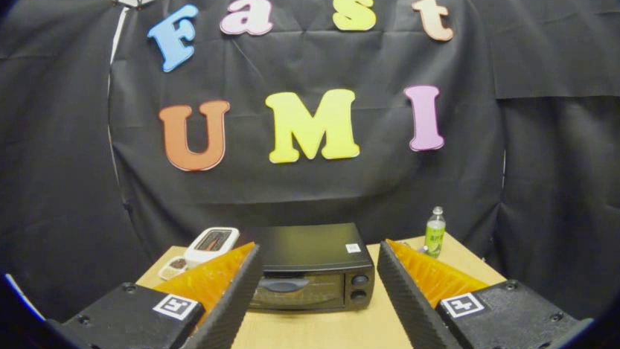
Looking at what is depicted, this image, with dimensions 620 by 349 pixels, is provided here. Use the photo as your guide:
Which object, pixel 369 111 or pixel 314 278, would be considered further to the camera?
pixel 369 111

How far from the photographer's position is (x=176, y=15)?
0.762 m

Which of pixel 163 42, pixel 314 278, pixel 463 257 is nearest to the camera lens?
pixel 314 278

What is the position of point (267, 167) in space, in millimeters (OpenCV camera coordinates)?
(-165, -31, 921)

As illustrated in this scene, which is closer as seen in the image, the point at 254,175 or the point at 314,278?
the point at 314,278

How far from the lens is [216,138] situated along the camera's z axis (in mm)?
899

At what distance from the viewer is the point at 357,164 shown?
92.2 centimetres

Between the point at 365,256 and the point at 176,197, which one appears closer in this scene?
the point at 365,256

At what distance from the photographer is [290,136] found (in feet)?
2.994

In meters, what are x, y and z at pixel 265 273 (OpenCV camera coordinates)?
(-0.097, 0.245, 0.468)

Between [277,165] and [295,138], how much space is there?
0.455 feet

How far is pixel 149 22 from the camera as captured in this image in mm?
756

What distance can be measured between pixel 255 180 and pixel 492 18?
1.423 m

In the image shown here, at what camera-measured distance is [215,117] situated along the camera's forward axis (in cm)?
88.8

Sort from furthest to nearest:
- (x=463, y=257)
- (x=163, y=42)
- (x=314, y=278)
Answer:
1. (x=163, y=42)
2. (x=463, y=257)
3. (x=314, y=278)

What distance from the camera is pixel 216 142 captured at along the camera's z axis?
2.954 feet

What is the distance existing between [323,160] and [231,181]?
378mm

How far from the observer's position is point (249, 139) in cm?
90.6

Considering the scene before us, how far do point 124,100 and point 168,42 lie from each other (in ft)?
1.236

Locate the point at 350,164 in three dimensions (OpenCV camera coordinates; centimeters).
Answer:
(15.9, -4.5, 92.3)

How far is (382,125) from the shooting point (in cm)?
89.9

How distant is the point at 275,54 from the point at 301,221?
78.3 centimetres

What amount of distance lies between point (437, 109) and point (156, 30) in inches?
54.97
